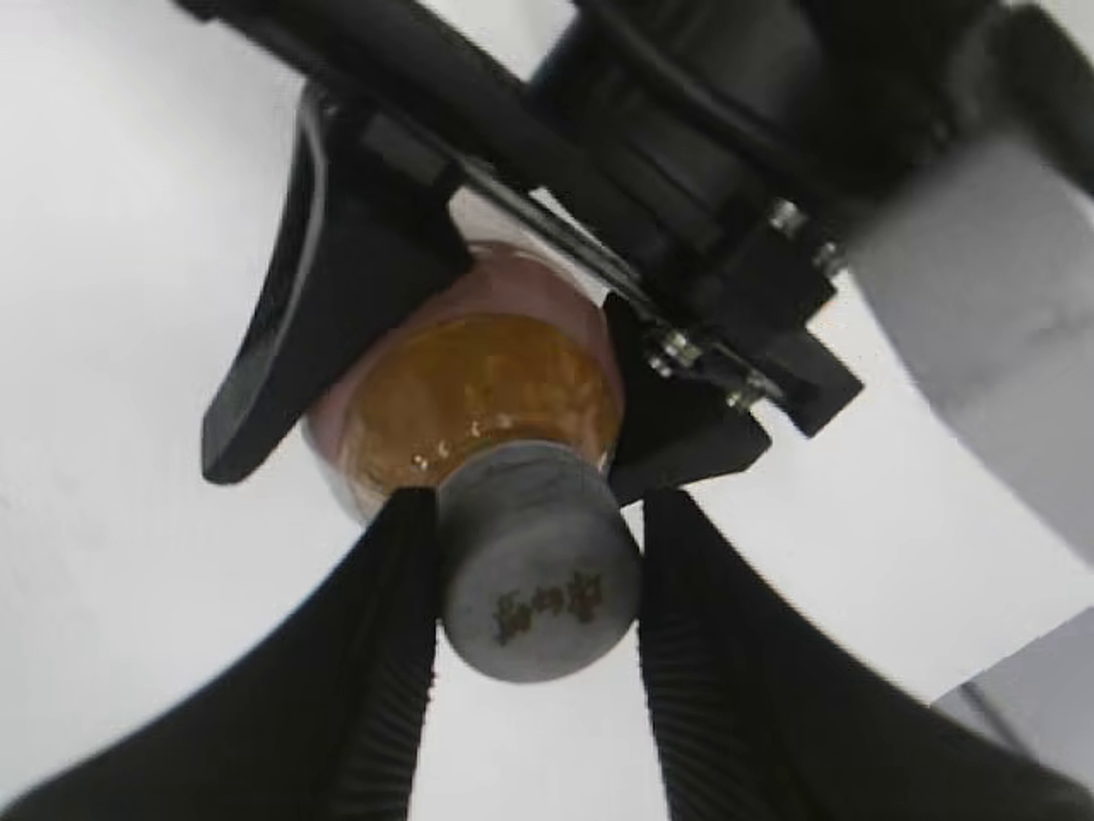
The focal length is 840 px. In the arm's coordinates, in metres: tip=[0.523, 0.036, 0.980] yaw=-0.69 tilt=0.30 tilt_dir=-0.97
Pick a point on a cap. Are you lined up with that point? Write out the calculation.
Cap: at (539, 567)
Where the gripper would land: (543, 555)
Offset right in the image ≈ -0.004 m
Offset up in the image ≈ 0.010 m
Image right, in the arm's axes = (cos(yaw), sin(yaw)) = (cos(-0.69), sin(-0.69)) = (0.771, -0.637)
Image up, in the arm's axes = (-sin(yaw), cos(yaw)) = (0.637, 0.771)
Move = offset right · image right + offset up · image up = -0.004 · (0.771, -0.637) + 0.010 · (0.637, 0.771) = (0.003, 0.010) m
Target = tip + move = (0.523, 0.036) + (0.003, 0.010) = (0.526, 0.046) m
Distance to move = √(0.003² + 0.010²) = 0.010 m
Lined up (within 0.02 m)? 0.010 < 0.02, so yes
